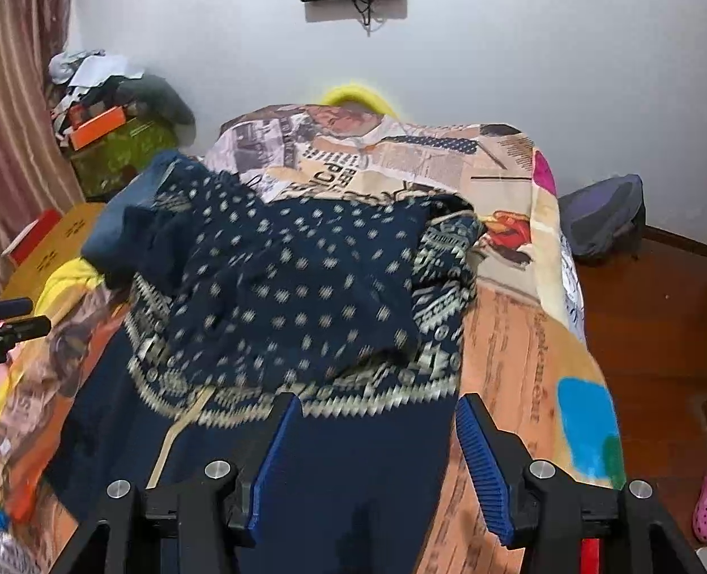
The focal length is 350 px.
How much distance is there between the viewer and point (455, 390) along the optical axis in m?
0.241

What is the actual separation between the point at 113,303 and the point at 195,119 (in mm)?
1431

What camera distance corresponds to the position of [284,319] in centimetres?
30.7

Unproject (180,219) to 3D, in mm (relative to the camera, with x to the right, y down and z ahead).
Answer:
(-218, -88, 399)

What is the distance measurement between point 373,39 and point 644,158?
4.233ft

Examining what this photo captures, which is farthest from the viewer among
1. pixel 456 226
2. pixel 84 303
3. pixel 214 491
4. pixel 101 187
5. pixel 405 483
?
pixel 101 187

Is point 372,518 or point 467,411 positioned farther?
point 372,518

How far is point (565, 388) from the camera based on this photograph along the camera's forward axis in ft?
0.884

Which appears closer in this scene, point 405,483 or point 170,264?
point 405,483

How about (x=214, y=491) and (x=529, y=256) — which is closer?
(x=214, y=491)

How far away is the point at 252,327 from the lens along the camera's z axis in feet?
1.028

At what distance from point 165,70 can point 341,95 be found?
0.974m

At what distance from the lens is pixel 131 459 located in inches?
9.26

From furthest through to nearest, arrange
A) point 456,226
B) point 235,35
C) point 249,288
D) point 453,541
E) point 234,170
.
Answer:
point 235,35, point 234,170, point 456,226, point 249,288, point 453,541

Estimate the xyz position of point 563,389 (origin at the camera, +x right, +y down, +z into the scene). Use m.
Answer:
(0.193, 0.091, 0.269)

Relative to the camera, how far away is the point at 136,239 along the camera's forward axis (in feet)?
1.220

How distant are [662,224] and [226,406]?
2.003 metres

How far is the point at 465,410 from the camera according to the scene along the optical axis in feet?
0.347

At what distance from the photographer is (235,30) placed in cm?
120.0

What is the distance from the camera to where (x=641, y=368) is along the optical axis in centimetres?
84.2

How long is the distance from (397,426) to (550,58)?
146.6 cm

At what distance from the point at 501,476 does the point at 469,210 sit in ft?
1.227

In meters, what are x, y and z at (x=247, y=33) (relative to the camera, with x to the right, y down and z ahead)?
(-0.485, -1.140, 1.208)
